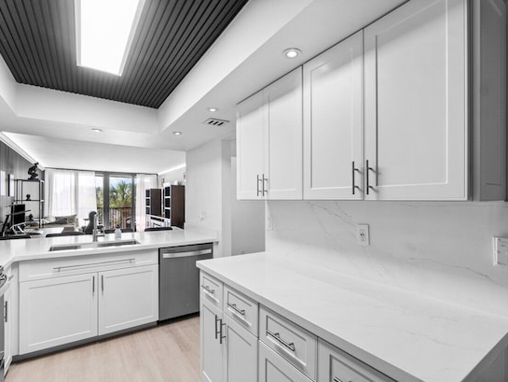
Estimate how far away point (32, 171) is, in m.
4.723
